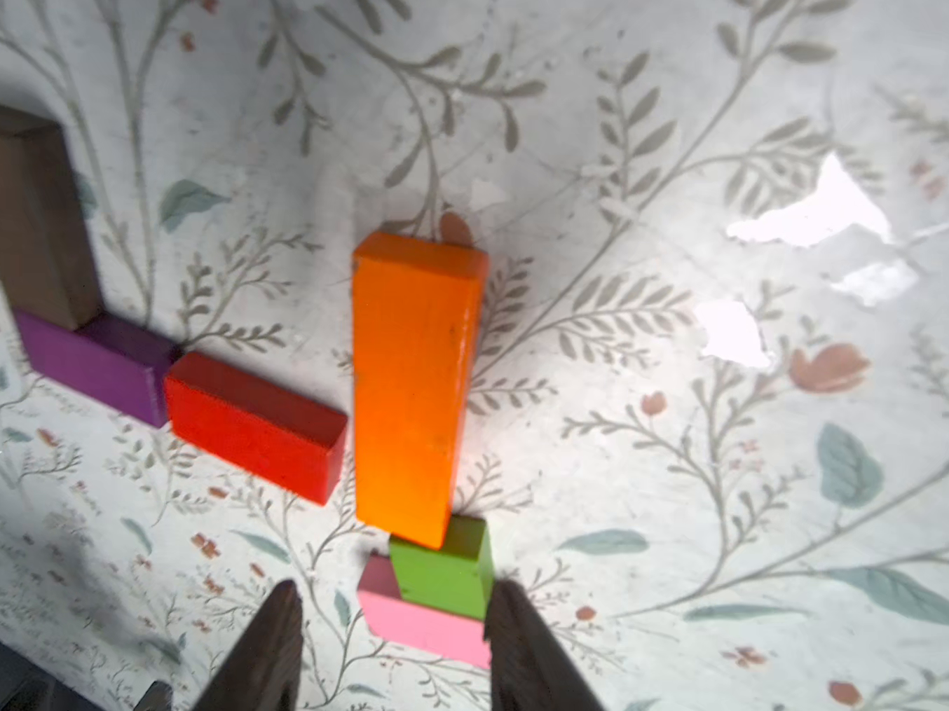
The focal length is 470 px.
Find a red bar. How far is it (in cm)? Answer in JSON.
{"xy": [256, 427], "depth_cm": 15.1}
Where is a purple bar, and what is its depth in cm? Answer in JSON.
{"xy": [94, 368], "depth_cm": 16.7}
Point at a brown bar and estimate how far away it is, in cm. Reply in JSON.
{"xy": [17, 210], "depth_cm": 13.9}
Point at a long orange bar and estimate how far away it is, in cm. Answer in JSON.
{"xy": [413, 385], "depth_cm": 11.8}
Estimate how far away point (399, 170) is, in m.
0.11
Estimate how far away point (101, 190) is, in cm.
14.4
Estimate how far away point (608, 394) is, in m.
0.12
